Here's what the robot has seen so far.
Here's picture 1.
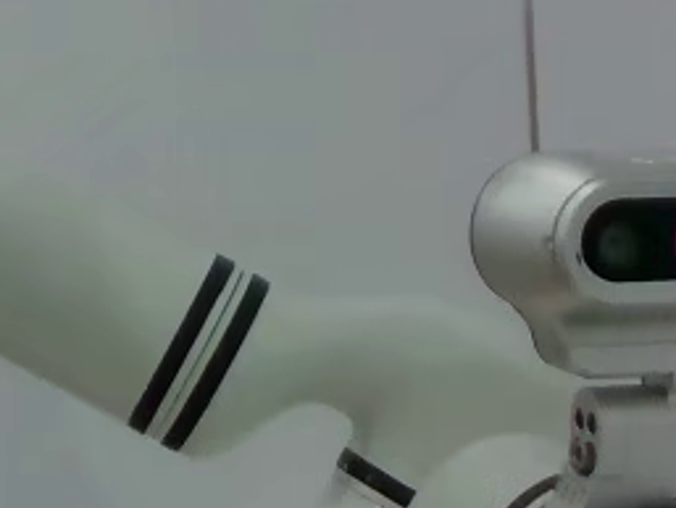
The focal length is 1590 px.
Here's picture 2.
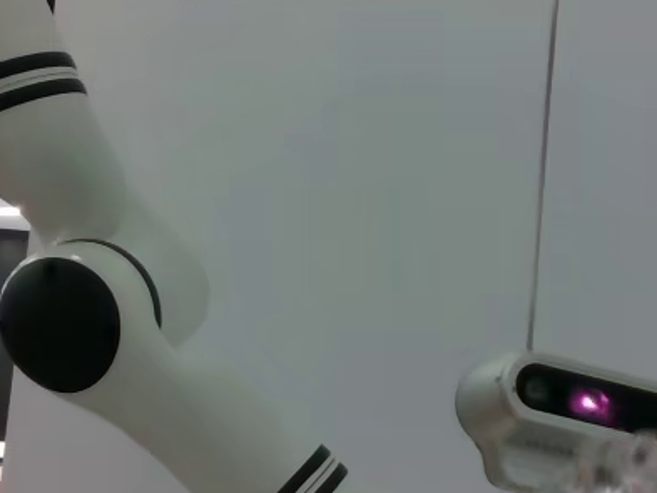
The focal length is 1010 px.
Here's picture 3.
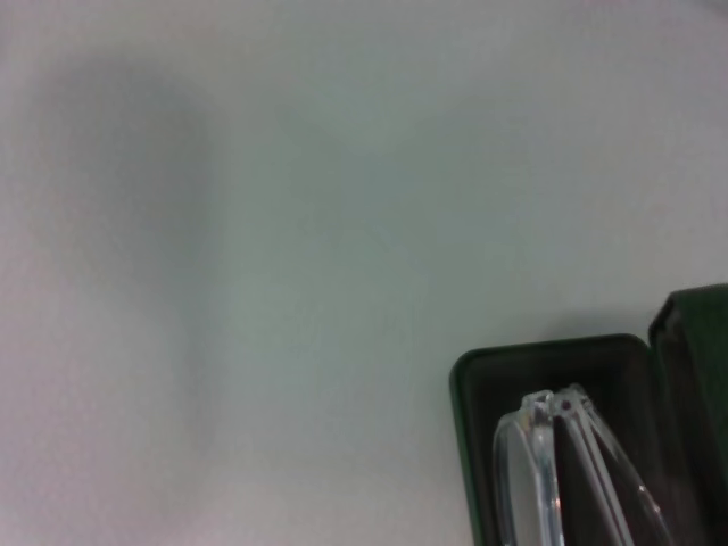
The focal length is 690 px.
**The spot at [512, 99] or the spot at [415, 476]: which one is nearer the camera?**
the spot at [415, 476]

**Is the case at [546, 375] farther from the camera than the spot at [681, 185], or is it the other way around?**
the spot at [681, 185]

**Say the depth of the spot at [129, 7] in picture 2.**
29.9 inches

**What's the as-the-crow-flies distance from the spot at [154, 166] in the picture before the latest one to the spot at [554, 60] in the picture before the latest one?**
11.9 inches

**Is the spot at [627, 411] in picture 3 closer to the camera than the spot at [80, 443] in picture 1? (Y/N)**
Y

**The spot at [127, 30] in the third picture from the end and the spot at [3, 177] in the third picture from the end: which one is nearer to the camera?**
the spot at [3, 177] in the third picture from the end

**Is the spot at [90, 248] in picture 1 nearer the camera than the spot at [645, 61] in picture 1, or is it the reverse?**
the spot at [90, 248] in picture 1

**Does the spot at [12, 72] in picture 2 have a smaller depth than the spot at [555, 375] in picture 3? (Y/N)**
N

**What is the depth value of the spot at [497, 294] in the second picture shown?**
28.7 inches

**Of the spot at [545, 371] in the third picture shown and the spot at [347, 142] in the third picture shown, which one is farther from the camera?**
the spot at [347, 142] in the third picture shown

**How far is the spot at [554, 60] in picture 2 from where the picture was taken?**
29.5 inches

